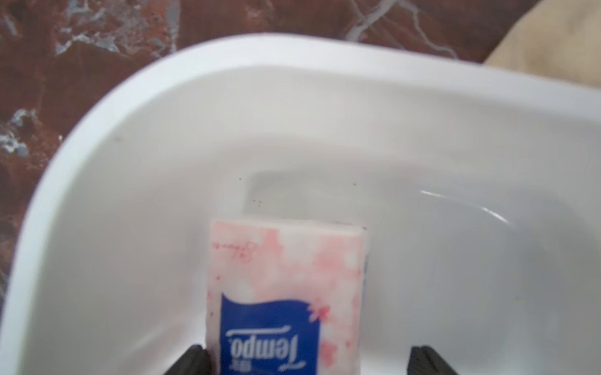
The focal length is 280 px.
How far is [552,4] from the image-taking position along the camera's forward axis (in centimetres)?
10.6

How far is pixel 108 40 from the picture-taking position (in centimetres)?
12.8

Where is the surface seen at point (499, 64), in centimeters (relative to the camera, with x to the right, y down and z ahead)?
(7.6, -4.4, 10.6)

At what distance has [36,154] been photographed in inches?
5.07

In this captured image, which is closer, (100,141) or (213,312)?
(100,141)

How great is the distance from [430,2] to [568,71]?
5.8cm

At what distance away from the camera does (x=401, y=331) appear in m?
0.108

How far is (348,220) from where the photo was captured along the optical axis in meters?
0.111

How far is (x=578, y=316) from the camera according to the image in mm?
98

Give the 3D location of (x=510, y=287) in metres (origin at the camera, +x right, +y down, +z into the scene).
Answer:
(0.081, 0.036, 0.105)

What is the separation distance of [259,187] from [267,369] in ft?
0.196

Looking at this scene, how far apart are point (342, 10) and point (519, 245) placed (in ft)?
0.370

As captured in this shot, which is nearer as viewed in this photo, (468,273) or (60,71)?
(468,273)

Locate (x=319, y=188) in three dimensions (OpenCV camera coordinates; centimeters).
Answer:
(0.8, 0.0, 11.3)

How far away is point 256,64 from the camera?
54mm

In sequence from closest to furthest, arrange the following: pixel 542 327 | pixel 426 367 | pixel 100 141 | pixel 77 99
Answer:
pixel 100 141
pixel 426 367
pixel 542 327
pixel 77 99

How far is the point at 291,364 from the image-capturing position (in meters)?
0.082

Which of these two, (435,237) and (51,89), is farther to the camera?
(51,89)

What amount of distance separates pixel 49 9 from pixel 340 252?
0.162m

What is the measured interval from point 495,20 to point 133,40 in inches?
6.03

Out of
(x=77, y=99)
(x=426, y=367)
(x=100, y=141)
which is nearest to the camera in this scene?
(x=100, y=141)

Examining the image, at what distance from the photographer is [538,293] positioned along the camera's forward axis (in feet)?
0.337

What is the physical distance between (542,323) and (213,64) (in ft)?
0.451
